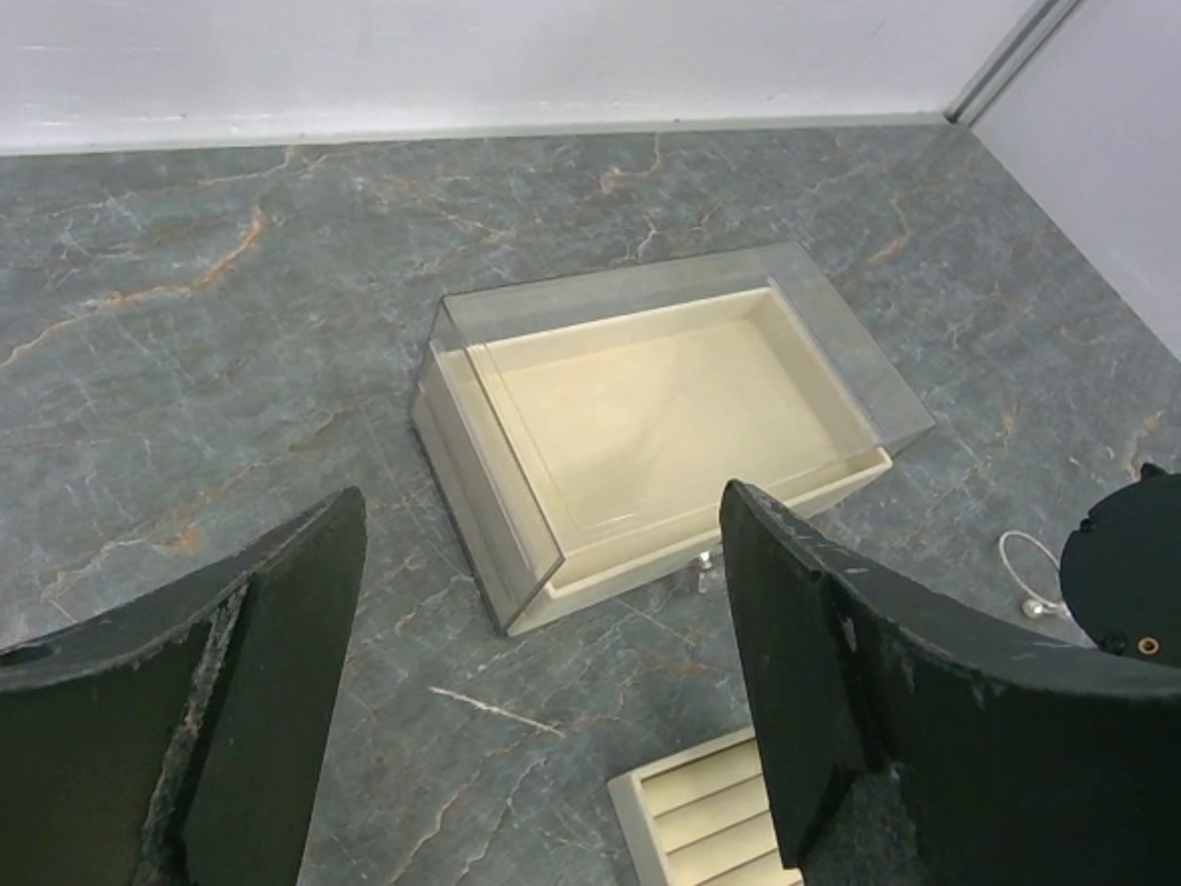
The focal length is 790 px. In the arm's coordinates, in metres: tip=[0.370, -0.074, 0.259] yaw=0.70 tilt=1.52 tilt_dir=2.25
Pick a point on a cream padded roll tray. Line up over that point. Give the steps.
Cream padded roll tray: pixel (589, 408)
Spot straight below the gripper: (397, 778)
Error right in the image ≈ 0.080 m
Error up in the image ≈ 0.181 m
Image right, in the arm's axes = (cos(yaw), sin(yaw)) = (cos(0.70), sin(0.70)) = (0.765, 0.644)
Image up, in the arm's axes = (-sin(yaw), cos(yaw)) = (-0.644, 0.765)
Move = error right × image right + error up × image up = 0.080 × (0.765, 0.644) + 0.181 × (-0.644, 0.765) = (-0.055, 0.190) m
Goal = tip + move = (0.370, -0.074) + (-0.055, 0.190) = (0.315, 0.116) m
Length of the move = √((-0.055)² + 0.190²) = 0.198 m
Lined up before the move (within 0.02 m)? 0.198 ≥ 0.02, so no
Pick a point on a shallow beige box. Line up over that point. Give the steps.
Shallow beige box: pixel (691, 810)
Spot straight below the gripper: (397, 778)
Error right in the image ≈ 0.134 m
Error up in the image ≈ -0.008 m
Image right, in the arm's axes = (cos(yaw), sin(yaw)) = (cos(0.70), sin(0.70)) = (0.765, 0.644)
Image up, in the arm's axes = (-sin(yaw), cos(yaw)) = (-0.644, 0.765)
Move = error right × image right + error up × image up = 0.134 × (0.765, 0.644) + (-0.008) × (-0.644, 0.765) = (0.108, 0.080) m
Goal = tip + move = (0.370, -0.074) + (0.108, 0.080) = (0.478, 0.006) m
Length of the move = √(0.108² + 0.080²) = 0.134 m
Lined up before the move (within 0.02 m)? 0.134 ≥ 0.02, so no
